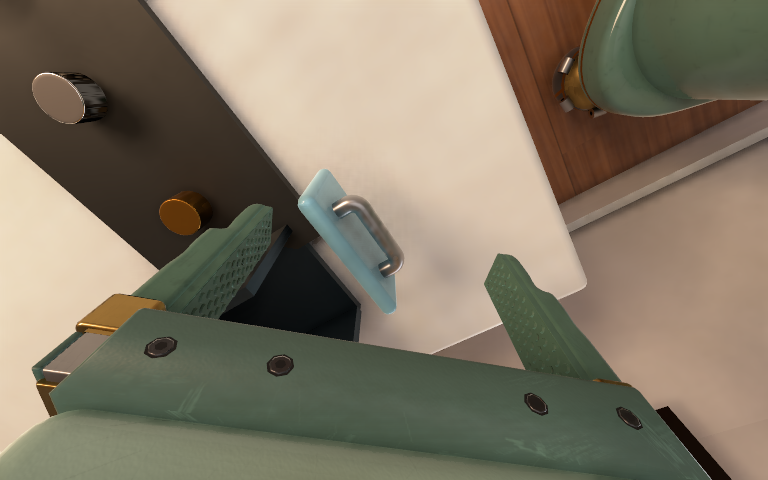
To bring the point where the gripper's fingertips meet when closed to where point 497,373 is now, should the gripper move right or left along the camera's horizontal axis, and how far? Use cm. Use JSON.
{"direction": "right", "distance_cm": 2.4}

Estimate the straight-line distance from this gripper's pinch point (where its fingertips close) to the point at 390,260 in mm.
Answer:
33

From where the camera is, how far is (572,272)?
271 mm

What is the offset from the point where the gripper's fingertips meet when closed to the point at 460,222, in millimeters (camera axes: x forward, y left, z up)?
(96, -61, 18)

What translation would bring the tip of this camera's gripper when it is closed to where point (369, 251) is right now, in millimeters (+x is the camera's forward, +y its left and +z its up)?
(36, 10, -3)

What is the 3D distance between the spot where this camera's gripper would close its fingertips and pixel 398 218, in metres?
0.097

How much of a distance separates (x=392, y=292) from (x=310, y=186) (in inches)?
3.13

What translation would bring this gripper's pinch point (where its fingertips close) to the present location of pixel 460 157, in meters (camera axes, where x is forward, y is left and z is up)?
(0.071, -0.055, 0.064)

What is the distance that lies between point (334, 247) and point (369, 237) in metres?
0.045

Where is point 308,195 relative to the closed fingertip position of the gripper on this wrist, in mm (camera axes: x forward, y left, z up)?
(0, 38, 26)

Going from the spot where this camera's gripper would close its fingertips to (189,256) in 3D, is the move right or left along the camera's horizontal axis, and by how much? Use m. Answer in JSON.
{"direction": "left", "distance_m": 0.062}

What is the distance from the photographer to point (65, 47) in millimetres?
185

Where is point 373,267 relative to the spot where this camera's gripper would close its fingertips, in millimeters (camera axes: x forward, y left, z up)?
(28, 7, -12)

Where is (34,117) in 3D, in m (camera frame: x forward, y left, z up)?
(0.203, 0.232, 0.081)

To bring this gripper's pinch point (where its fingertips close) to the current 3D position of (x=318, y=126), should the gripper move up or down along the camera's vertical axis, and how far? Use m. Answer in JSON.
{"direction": "up", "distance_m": 0.083}

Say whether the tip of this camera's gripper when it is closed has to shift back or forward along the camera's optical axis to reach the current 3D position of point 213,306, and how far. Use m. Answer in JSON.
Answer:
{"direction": "back", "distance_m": 0.055}

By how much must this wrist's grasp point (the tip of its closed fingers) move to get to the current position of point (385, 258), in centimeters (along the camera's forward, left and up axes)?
(6.0, 0.0, -0.9)

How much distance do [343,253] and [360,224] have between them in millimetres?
41

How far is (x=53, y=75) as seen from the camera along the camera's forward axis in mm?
174

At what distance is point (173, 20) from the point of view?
185 millimetres
